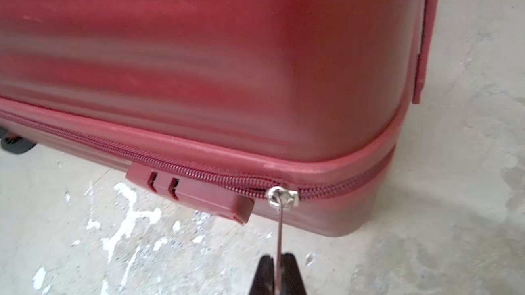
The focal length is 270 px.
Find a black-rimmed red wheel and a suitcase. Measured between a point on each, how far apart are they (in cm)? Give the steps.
Black-rimmed red wheel: at (17, 144), depth: about 34.1 cm
Suitcase: at (187, 29), depth: about 6.0 cm
Offset in the image plane: about 30.5 cm
Depth offset = 34.1 - 6.0 = 28.1 cm
Distance = sqrt(offset in the image plane^2 + depth offset^2) = sqrt(30.5^2 + 28.1^2) = 41.5 cm
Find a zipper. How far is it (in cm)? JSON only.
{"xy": [251, 186], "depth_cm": 10.8}
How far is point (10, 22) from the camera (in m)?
0.081
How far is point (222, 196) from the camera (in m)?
0.122
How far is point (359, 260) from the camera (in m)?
0.210
